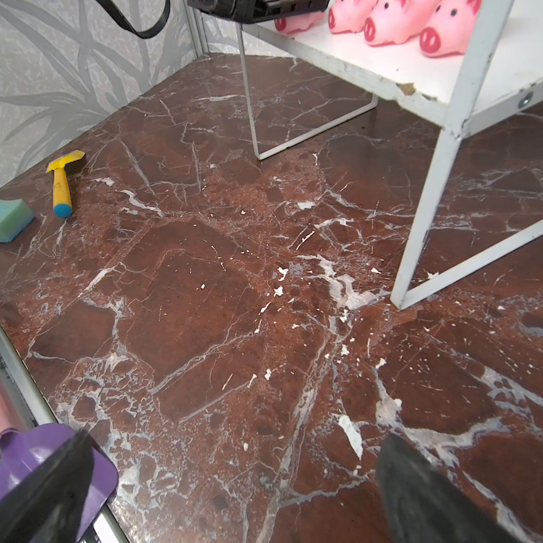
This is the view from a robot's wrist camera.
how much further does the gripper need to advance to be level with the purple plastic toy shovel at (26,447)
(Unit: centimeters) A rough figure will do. about 10 cm
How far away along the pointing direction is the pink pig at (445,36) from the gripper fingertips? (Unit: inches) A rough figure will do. about 6 in
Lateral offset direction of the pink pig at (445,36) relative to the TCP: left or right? right
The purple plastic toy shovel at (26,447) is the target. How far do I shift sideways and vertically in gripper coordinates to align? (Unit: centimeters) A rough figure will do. left: 16 cm, down: 14 cm
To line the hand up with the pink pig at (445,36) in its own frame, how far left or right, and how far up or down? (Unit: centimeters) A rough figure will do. right: 13 cm, up: 12 cm
